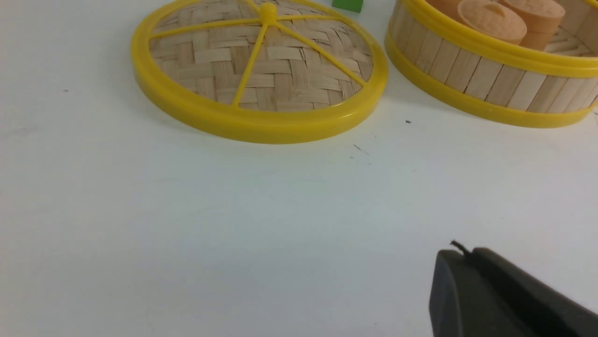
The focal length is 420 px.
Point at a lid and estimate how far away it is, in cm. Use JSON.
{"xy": [273, 56], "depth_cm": 33.7}
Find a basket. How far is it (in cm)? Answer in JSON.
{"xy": [517, 85], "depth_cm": 35.2}
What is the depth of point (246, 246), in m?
0.241
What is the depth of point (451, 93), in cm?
38.0
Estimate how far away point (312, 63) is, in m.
0.344
